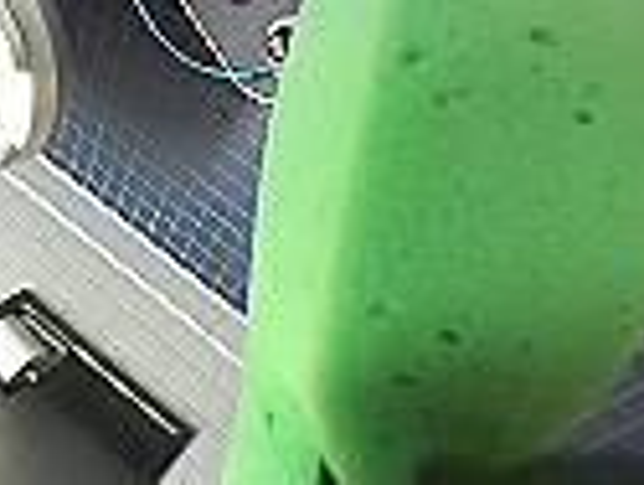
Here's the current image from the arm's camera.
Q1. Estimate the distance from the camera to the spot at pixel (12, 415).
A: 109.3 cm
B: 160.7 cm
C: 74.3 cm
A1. C

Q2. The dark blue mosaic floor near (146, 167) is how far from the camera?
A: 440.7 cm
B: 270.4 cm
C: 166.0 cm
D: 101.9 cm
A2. D

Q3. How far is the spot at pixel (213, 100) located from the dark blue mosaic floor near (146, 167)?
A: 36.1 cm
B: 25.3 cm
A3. B

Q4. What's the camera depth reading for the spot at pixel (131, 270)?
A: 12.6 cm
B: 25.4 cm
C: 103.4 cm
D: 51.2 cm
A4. C

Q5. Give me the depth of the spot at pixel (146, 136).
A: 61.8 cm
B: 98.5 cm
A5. B

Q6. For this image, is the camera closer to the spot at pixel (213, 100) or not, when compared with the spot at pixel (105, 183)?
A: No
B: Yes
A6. B

